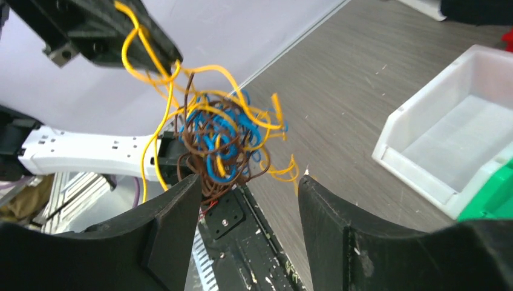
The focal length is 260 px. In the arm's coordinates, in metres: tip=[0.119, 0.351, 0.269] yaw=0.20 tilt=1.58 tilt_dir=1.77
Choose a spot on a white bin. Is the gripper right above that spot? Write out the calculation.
White bin: at (444, 147)
Going straight down, the gripper lands at: (350, 281)
Error right in the picture ~ 0.163 m
Error up in the picture ~ 0.145 m
Picture right, in the arm's axes = (cos(yaw), sin(yaw)) = (cos(0.20), sin(0.20)) = (0.980, 0.199)
Picture up, in the arm's axes = (-sin(yaw), cos(yaw)) = (-0.199, 0.980)
Move = error right * picture right + error up * picture up = 0.163 * (0.980, 0.199) + 0.145 * (-0.199, 0.980) = (0.131, 0.175) m
New position = tip + move = (0.119, 0.351) + (0.131, 0.175) = (0.250, 0.526) m
Length of the move = sqrt(0.131**2 + 0.175**2) = 0.219 m
Lined up (within 0.02 m)? 0.219 >= 0.02, so no
